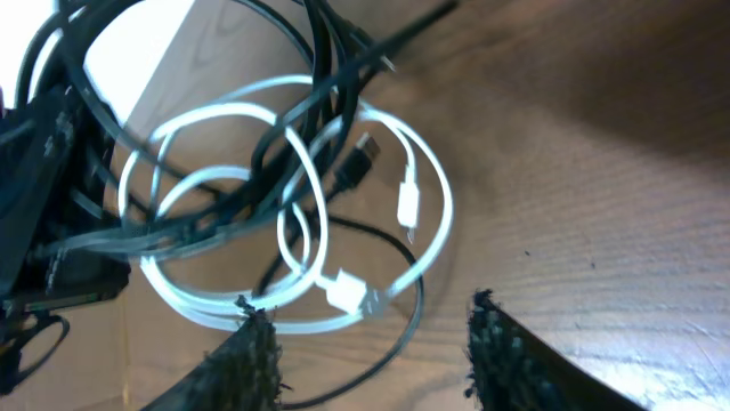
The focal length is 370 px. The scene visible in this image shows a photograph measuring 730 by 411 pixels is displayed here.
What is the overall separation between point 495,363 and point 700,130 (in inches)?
6.19

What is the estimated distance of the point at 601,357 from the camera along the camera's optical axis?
179mm

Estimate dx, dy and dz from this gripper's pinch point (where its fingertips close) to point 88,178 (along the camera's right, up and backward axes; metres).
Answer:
(-0.111, 0.045, -0.055)

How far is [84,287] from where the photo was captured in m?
0.172

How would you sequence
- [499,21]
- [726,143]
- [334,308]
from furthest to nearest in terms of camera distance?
[334,308], [499,21], [726,143]

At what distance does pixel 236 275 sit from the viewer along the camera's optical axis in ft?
1.474

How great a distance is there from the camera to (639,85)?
170 millimetres

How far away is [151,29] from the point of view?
0.607 m

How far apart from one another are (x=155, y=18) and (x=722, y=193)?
711mm

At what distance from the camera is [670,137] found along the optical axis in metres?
0.161

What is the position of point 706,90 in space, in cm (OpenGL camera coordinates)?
(14.4, 4.7, -15.4)

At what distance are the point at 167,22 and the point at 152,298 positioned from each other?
0.489 meters

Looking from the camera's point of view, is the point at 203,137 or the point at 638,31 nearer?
the point at 638,31

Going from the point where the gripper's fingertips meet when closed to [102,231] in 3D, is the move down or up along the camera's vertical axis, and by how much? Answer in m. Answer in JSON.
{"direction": "up", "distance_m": 0.023}

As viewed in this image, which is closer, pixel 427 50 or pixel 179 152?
pixel 427 50

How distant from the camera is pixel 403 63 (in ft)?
0.884

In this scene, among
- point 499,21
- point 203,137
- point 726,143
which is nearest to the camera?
point 726,143

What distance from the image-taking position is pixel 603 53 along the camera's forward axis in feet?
0.590

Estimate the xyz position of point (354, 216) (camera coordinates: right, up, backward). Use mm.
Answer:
(-6, -10, -304)

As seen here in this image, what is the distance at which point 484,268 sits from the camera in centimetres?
22.3

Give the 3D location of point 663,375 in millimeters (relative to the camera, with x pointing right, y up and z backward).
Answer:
(133, -76, -162)

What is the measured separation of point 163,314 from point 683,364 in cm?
69.5

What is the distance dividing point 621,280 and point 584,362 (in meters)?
0.046

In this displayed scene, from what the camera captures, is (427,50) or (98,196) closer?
(98,196)

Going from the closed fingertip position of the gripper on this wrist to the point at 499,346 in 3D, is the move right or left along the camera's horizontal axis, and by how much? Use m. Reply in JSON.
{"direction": "right", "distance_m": 0.028}

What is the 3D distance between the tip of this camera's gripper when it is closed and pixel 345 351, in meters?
0.233

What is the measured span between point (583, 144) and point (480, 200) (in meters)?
0.062
